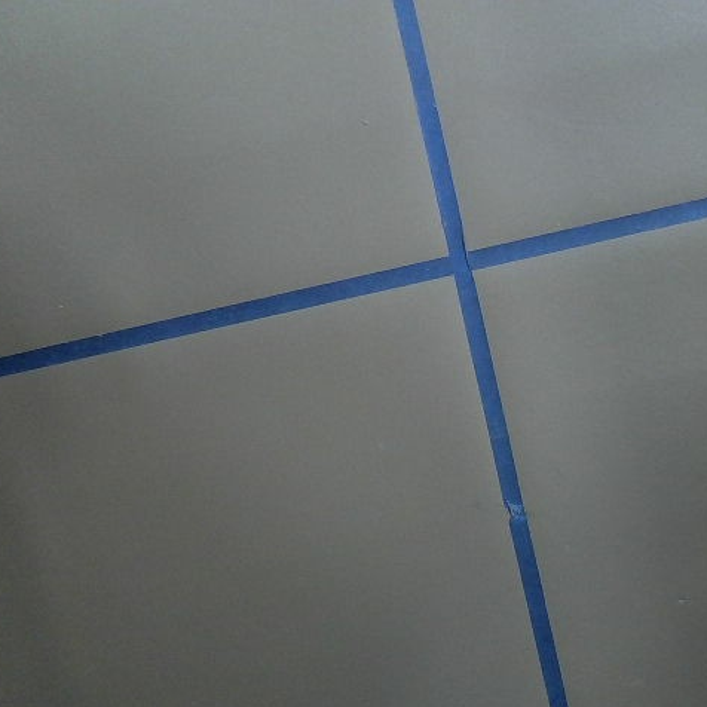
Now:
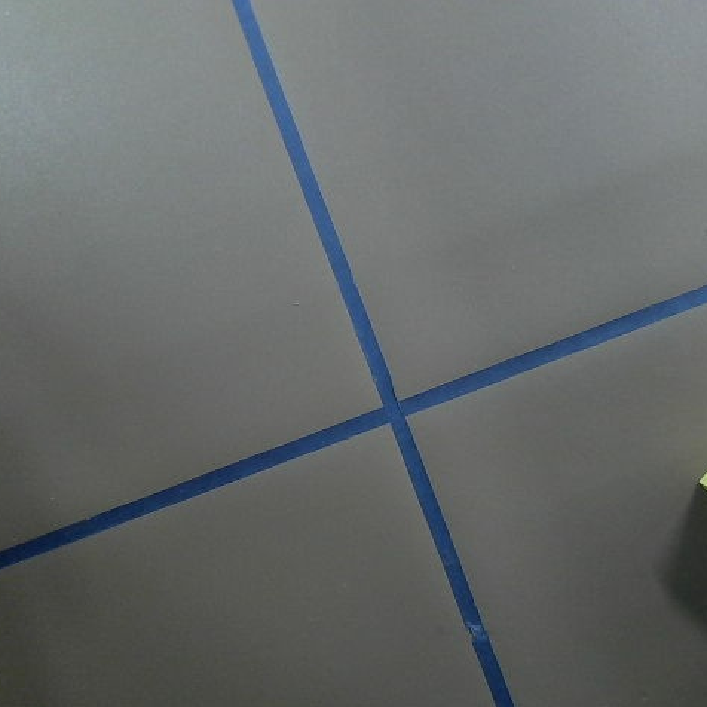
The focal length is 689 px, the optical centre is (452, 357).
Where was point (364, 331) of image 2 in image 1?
[439, 166]
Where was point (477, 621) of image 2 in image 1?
[518, 501]
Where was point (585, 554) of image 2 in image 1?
[645, 446]
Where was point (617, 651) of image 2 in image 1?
[660, 550]
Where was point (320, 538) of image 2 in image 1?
[359, 391]
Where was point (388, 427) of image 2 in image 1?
[451, 279]
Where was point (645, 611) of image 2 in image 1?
[697, 513]
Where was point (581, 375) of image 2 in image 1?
[675, 251]
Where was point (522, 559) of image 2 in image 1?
[576, 442]
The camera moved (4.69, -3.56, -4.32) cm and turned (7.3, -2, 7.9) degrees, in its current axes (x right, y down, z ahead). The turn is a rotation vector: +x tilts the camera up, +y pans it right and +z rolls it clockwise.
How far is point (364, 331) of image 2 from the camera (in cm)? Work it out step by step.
Same point in image 1: (439, 166)
Lens distortion: small
Without the rotation = (439, 166) rotated by (-7.3, 2, -7.9) degrees = (444, 259)
Disparity in x = 444 - 364 = 80 px
Pixels from centre = 444 - 452 = -8 px
Depth = (focal length × move right - pixels from centre × move ahead) / disparity = (689 × 4.69 - (-8) × (-4.32)) / 80 = (3231.41 - 34.56) / 80 = 3196.85 / 80 = 40.0 cm
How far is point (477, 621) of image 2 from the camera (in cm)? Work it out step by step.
Same point in image 1: (518, 501)
Lens distortion: small
Without the rotation = (518, 501) rotated by (-7.3, 2, -7.9) degrees = (571, 584)
Disparity in x = 571 - 477 = 94 px
Pixels from centre = 571 - 452 = 119 px
Depth = (focal length × move right - pixels from centre × move ahead) / disparity = (689 × 4.69 - 119 × (-4.32)) / 94 = (3231.41 - (-514.08)) / 94 = 3745.49 / 94 = 39.8 cm
